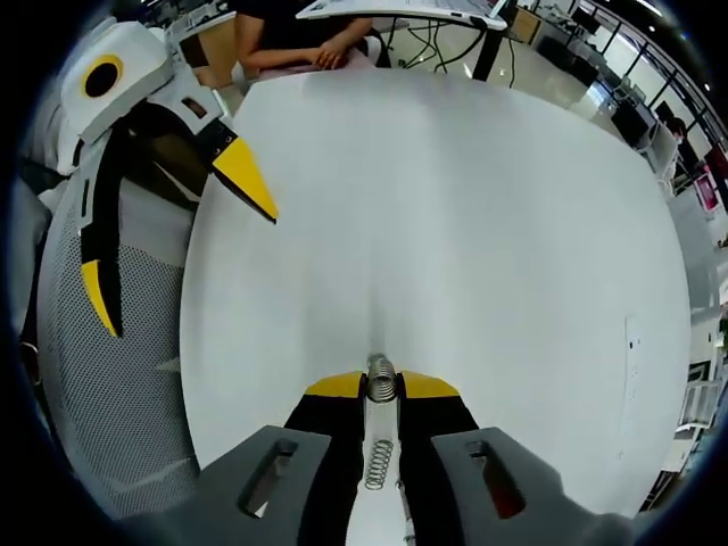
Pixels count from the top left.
The distance between the camera and the spring located at <383, 381> comes out to 11.3cm.
The distance between the camera and the surface at <478, 324> comes out to 19.6cm.
The distance between the camera and the surface at <365, 110> comes out to 26.8cm.
The distance between the camera and the surface at <522, 246> comes out to 22.0cm.
The distance between the camera and the surface at <433, 249> comes out to 21.5cm.
The distance between the camera and the surface at <378, 430> comes out to 16.9cm.
The camera is separated from the surface at <229, 440> by 15.6cm.
The surface at <496, 319> is at a depth of 19.8cm.
